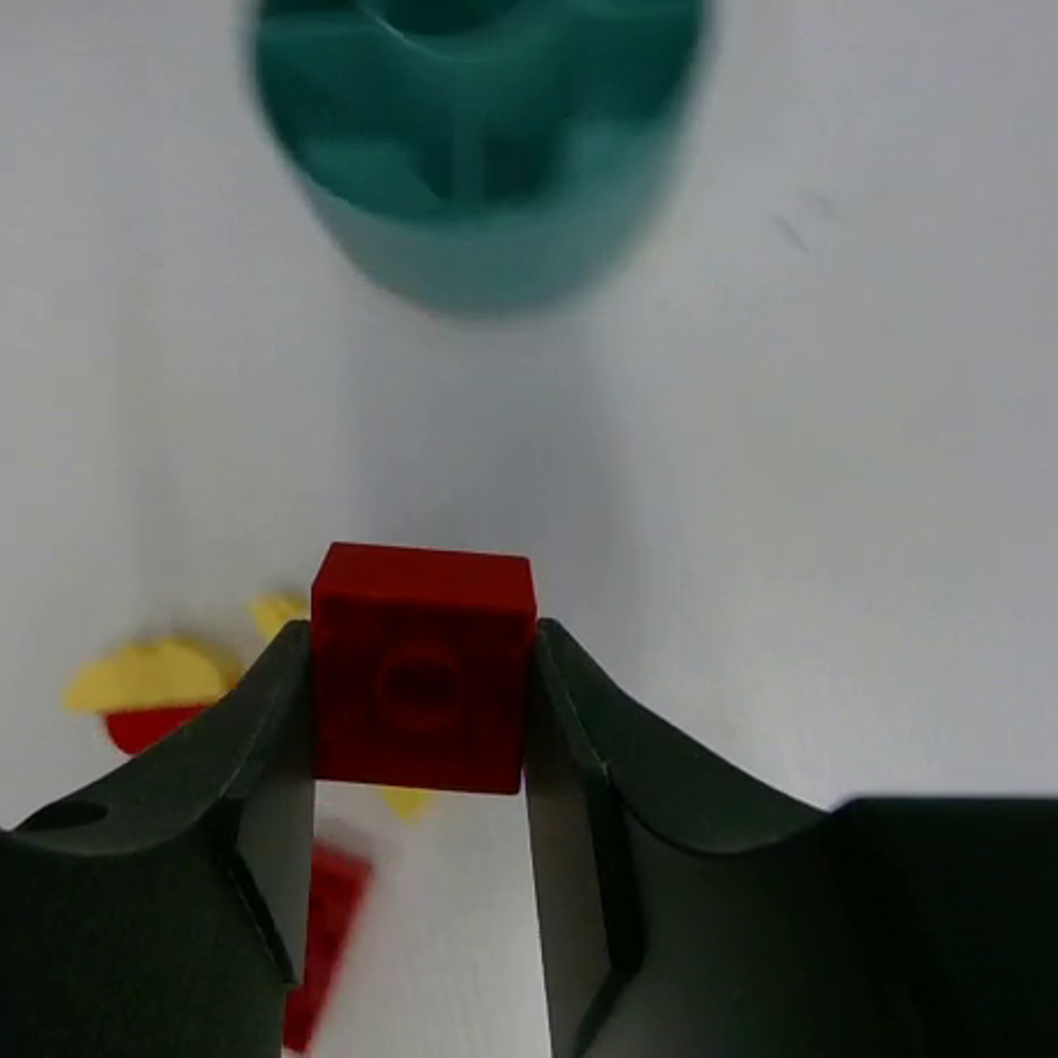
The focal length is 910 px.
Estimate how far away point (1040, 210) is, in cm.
33.4
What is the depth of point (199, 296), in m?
0.38
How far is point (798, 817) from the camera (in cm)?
7.2
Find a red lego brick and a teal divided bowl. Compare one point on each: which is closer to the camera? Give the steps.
Red lego brick: at (425, 632), depth ≈ 12.5 cm
Teal divided bowl: at (475, 107), depth ≈ 27.5 cm
Compare the depths: 12.5 < 27.5
Answer: red lego brick
